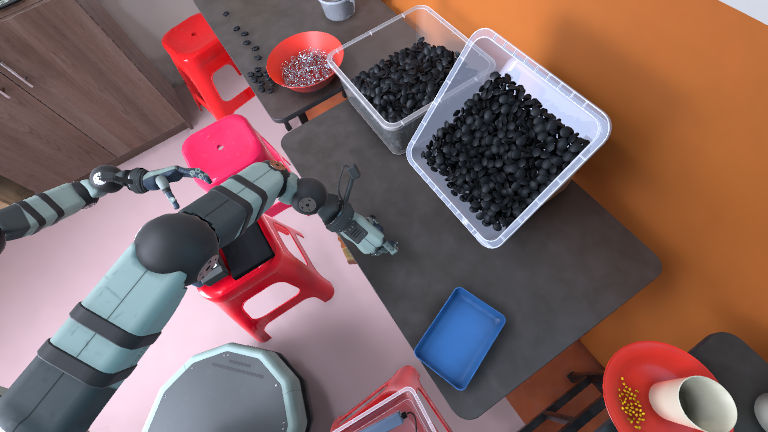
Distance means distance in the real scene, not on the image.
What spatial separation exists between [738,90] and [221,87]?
2311 millimetres

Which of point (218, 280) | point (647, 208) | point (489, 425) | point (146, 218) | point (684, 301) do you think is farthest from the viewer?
point (146, 218)

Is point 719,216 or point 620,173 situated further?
point 620,173

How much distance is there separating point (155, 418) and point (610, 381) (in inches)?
51.96

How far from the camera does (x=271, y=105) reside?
39.59 inches

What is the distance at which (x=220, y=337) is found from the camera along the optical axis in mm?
1490

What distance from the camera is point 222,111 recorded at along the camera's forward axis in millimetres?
1828

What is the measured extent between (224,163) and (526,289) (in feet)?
3.672

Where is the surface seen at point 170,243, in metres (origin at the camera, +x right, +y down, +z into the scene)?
(-0.238, 0.031, 0.391)

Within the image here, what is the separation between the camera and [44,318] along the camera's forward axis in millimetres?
1616

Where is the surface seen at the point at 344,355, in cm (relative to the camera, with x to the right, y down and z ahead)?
(-15.8, 55.8, 140.4)

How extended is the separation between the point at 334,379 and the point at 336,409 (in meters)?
0.104

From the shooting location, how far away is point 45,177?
5.746 ft

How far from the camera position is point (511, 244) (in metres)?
0.753

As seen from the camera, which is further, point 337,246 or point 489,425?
point 337,246

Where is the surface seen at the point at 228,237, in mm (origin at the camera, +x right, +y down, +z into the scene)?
(-213, 29, 481)

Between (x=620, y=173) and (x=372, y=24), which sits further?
(x=372, y=24)

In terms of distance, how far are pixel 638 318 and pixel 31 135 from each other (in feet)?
8.042

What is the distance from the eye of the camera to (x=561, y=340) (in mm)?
663

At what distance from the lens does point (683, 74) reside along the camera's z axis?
53.1 cm

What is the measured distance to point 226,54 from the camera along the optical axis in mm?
1686

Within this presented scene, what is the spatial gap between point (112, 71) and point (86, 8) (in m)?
0.247

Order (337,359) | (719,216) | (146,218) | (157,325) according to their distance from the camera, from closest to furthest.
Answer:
(157,325)
(719,216)
(337,359)
(146,218)
